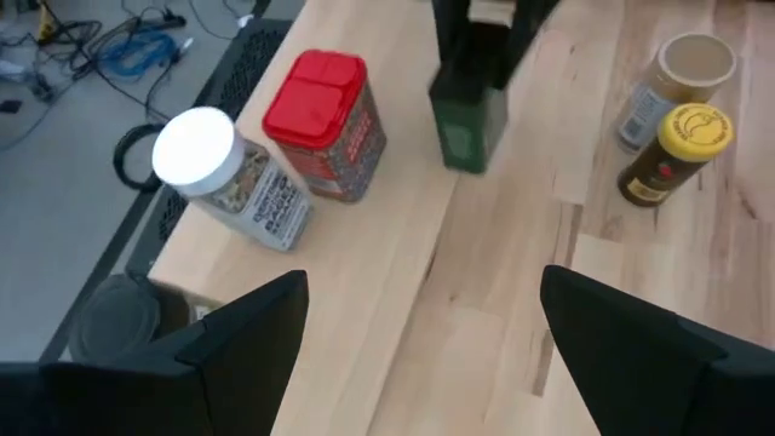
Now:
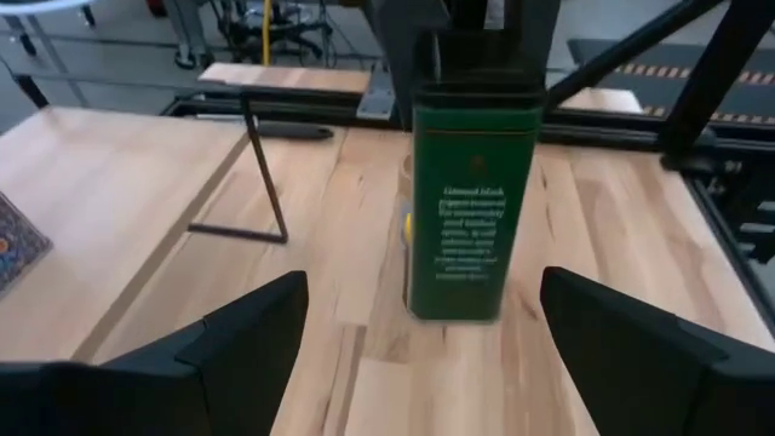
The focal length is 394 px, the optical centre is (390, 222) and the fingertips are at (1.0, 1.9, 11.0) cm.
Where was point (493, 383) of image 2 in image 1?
[699, 268]
